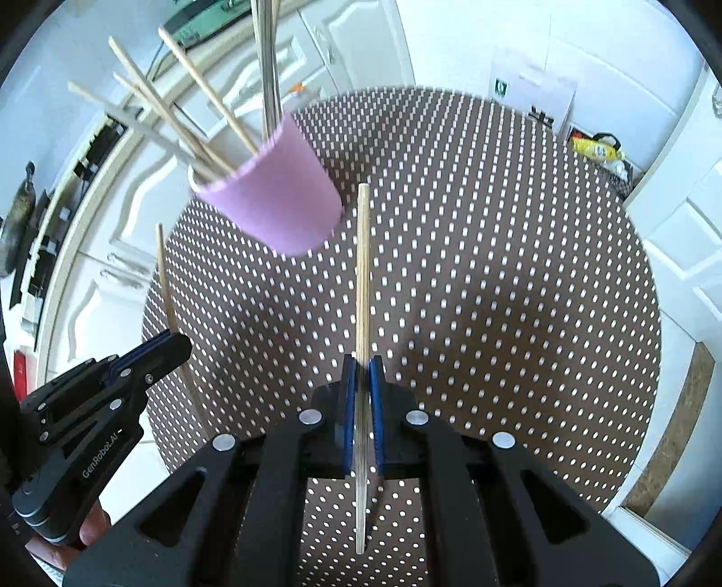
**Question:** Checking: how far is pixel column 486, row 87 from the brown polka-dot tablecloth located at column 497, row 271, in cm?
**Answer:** 95.7 cm.

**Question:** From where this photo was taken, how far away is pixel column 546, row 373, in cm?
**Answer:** 15.5 cm.

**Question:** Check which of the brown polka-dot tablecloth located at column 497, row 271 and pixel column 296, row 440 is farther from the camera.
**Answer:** The brown polka-dot tablecloth located at column 497, row 271.

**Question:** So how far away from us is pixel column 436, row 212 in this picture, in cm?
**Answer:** 20.9 cm.

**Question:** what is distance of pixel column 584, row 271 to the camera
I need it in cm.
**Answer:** 16.2 cm.

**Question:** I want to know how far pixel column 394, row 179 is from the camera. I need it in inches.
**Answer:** 8.9 in.

